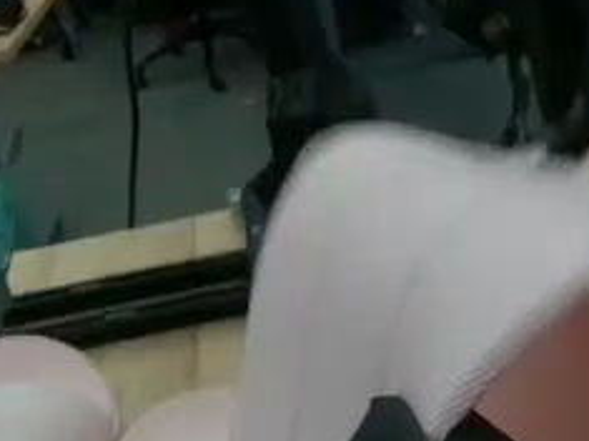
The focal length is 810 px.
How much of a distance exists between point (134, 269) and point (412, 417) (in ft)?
2.271

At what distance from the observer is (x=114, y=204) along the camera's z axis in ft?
8.938

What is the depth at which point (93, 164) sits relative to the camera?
3030 millimetres

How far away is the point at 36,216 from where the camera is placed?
2.729 m

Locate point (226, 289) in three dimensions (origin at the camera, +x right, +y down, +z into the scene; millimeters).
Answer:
(-56, 60, 695)

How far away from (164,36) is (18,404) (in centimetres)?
373.8

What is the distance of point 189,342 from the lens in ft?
2.161

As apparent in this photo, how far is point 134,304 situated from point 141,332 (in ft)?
0.107

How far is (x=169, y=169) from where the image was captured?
291.5cm

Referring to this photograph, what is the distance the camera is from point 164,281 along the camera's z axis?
722 mm

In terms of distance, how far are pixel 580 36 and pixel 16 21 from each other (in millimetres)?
1741

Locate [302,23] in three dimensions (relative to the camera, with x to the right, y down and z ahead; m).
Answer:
(0.007, -0.136, 0.585)

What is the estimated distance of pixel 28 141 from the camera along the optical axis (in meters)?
3.313

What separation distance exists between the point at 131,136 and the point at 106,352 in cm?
265.1

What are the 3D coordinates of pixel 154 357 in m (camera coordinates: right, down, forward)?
(-0.111, 0.110, 0.649)

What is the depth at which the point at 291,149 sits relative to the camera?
60.6cm

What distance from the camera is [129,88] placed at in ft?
12.023

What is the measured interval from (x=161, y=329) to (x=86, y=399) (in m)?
0.355
